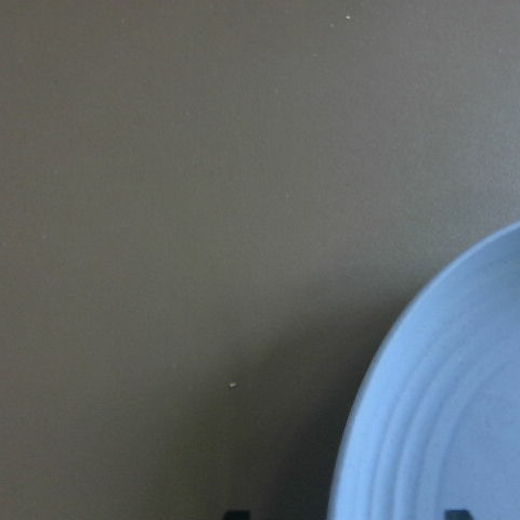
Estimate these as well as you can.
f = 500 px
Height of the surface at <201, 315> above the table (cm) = 0.0
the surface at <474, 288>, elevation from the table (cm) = 2.1
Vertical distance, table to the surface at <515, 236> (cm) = 3.0
